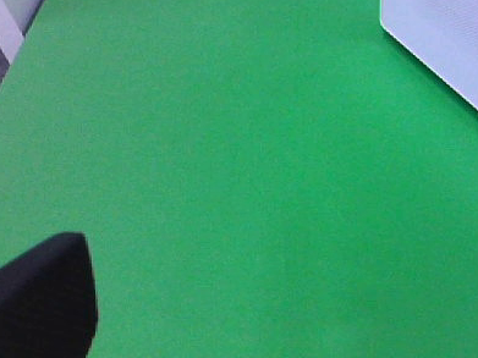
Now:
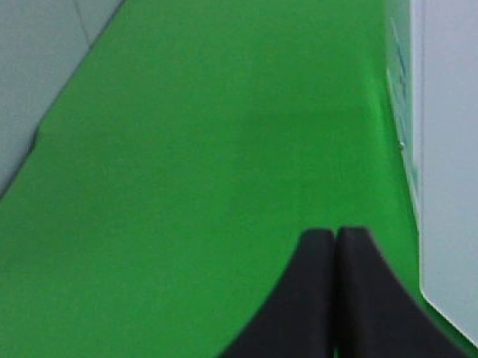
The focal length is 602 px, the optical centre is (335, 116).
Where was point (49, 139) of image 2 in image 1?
out of view
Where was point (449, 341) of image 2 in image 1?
on the gripper
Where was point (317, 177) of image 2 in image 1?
out of view
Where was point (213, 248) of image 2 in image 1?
out of view
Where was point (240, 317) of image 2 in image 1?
[255, 36]
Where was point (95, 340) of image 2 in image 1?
[157, 45]
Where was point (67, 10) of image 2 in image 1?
out of view
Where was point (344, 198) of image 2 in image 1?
out of view
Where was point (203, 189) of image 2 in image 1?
out of view
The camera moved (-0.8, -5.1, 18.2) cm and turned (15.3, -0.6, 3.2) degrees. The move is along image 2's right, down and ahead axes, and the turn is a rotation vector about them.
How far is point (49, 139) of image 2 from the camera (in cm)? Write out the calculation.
Same point in image 1: out of view, so can't triangulate
Depth ≈ 63.9 cm
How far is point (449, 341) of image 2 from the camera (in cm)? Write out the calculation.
Same point in image 1: it moves with the camera, so can't triangulate
Depth ≈ 7.7 cm
